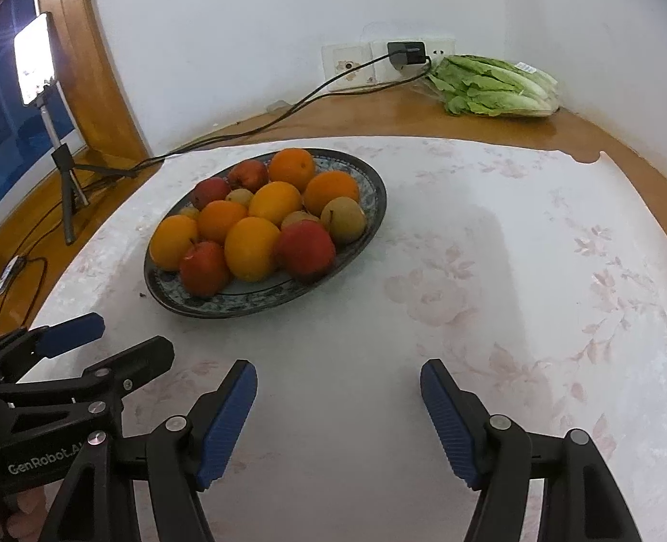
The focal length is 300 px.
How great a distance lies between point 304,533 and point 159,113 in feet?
1.788

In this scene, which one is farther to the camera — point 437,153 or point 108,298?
point 437,153

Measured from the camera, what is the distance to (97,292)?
199mm

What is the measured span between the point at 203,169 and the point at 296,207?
8.11 inches

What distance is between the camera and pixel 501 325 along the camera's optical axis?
0.128 meters

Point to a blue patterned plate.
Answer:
(243, 303)

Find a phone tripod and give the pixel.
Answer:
[64, 176]

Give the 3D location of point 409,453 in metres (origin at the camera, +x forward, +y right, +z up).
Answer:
(0.099, 0.030, -0.072)

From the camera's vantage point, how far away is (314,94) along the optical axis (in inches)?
17.54

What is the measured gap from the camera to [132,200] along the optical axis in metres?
0.304

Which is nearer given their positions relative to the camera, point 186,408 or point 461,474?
point 461,474

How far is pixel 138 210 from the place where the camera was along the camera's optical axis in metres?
0.279

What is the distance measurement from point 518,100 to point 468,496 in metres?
0.421

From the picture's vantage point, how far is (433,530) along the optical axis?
0.245 feet

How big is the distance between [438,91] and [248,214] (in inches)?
13.30

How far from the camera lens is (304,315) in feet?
0.498

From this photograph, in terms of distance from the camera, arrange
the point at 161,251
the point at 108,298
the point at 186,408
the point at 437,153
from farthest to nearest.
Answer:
the point at 437,153 > the point at 108,298 > the point at 161,251 > the point at 186,408

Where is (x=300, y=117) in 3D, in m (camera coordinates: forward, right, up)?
(0.390, -0.048, 0.225)

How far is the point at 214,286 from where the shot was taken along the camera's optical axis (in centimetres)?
15.4
